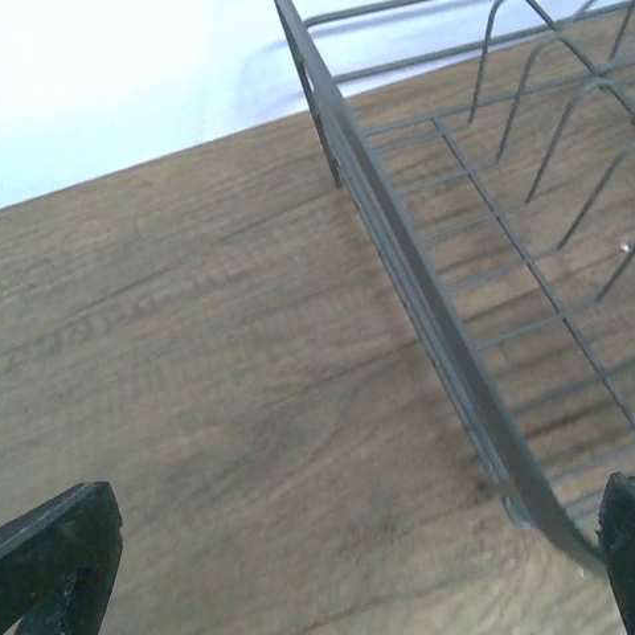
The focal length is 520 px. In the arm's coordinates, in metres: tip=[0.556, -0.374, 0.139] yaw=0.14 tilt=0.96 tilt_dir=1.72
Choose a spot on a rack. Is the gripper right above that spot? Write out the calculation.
Rack: at (564, 290)
Going straight down, the gripper lands at: (362, 569)
Gap right in the picture ≈ 0.101 m
Gap up in the picture ≈ 0.124 m
Picture right, in the arm's axes = (cos(yaw), sin(yaw)) = (cos(0.14), sin(0.14)) = (0.990, 0.140)
Picture up, in the arm's axes = (-sin(yaw), cos(yaw)) = (-0.140, 0.990)
Move = gap right × picture right + gap up × picture up = 0.101 × (0.990, 0.140) + 0.124 × (-0.140, 0.990) = (0.083, 0.137) m
Target = tip + move = (0.556, -0.374) + (0.083, 0.137) = (0.639, -0.237) m
Distance to move = √(0.083² + 0.137²) = 0.160 m
Lined up (within 0.02 m)? 0.160 ≥ 0.02, so no
